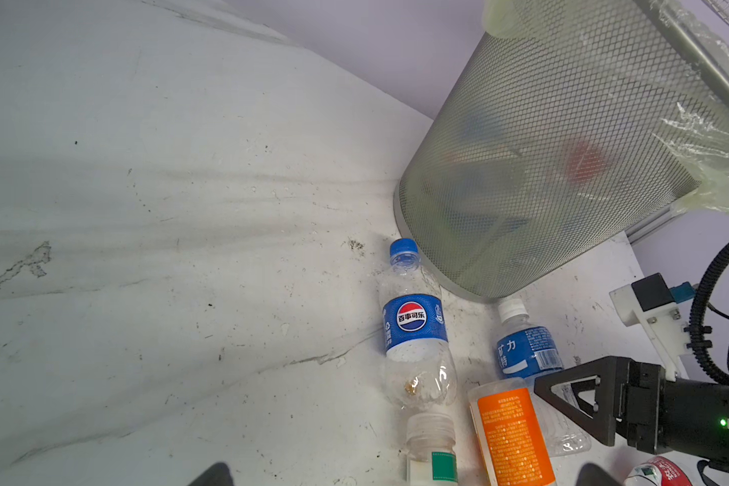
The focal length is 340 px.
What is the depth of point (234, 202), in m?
0.323
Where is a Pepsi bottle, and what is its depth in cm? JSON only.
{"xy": [418, 365], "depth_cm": 28.3}
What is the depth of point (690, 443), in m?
0.257
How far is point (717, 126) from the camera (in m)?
0.216
